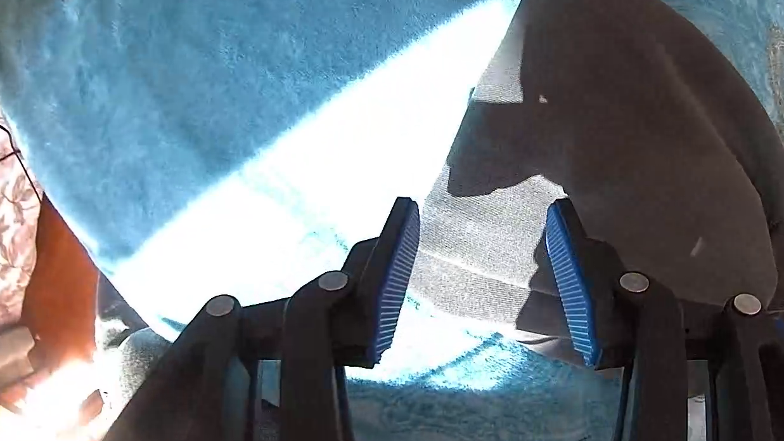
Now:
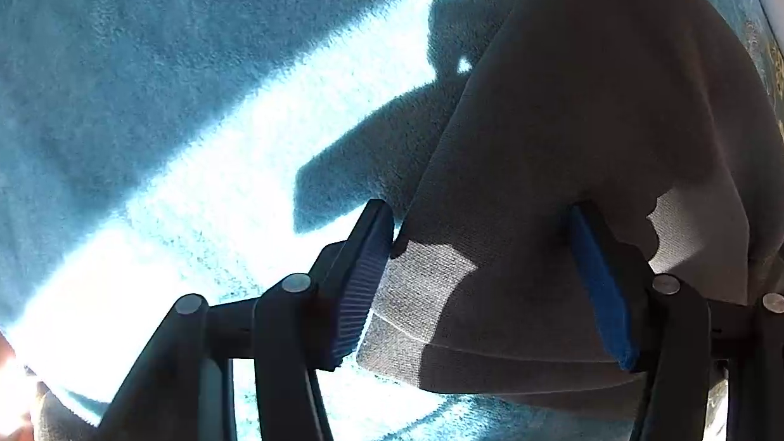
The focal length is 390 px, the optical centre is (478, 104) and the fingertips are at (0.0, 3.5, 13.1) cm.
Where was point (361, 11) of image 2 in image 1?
[409, 42]
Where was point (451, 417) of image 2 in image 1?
[478, 357]
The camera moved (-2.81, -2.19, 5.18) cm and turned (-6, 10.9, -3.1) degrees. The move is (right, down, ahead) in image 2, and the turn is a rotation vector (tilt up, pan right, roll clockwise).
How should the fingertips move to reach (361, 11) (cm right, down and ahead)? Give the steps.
In image 1: (409, 42)
Lens distortion: too large to triangulate
Estimated depth ~ 13.1 cm
Right of the camera ~ -4.1 cm
Down from the camera ~ -3.3 cm
Offset = (right, down, depth) - fingertips = (-4.1, -3.3, 13.1) - (0.0, 3.5, 13.1) = (-4.1, -6.8, 0.0) cm
If I closed now, would that point be between the fingertips? no
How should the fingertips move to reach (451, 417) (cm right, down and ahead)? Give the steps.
In image 1: (478, 357)
Lens distortion: too large to triangulate
Estimated depth ~ 12.5 cm
Right of the camera ~ -1.1 cm
Down from the camera ~ 13.2 cm
Offset = (right, down, depth) - fingertips = (-1.1, 13.2, 12.5) - (0.0, 3.5, 13.1) = (-1.1, 9.7, -0.6) cm
If I closed now, would that point be between the fingertips? no
